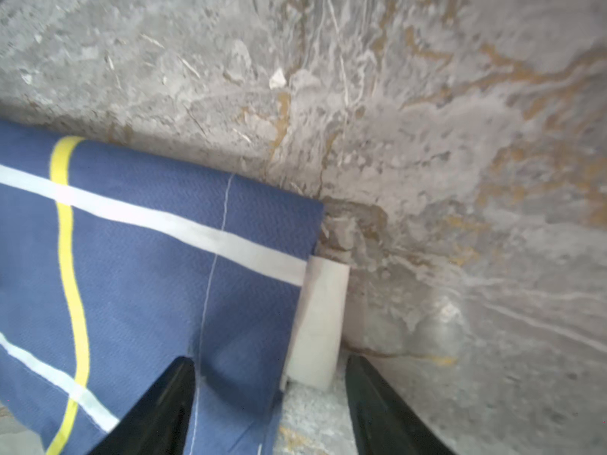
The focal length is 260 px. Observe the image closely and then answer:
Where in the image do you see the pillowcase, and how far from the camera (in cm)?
(139, 276), 9.7 cm

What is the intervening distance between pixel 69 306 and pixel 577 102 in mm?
195

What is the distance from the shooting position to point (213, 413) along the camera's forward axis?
0.338ft

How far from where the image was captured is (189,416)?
79mm

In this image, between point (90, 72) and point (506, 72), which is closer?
point (506, 72)

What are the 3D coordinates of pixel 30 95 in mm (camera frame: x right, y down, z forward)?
(-137, -62, 113)

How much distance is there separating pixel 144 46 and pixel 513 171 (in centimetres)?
13.8

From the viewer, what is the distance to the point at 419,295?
0.093 metres

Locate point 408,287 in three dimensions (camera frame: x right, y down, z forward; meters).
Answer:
(0.036, 0.019, 0.093)

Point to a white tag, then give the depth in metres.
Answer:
[320, 314], 0.095 metres

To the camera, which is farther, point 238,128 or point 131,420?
point 238,128

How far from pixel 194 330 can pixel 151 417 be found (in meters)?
0.038

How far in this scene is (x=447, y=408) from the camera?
9.7 cm

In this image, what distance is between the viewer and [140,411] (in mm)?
61

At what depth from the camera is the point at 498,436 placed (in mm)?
95

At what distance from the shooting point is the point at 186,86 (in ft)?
0.317

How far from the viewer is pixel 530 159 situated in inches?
3.17

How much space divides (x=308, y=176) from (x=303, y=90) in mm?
28

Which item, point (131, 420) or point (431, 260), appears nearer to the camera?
point (131, 420)
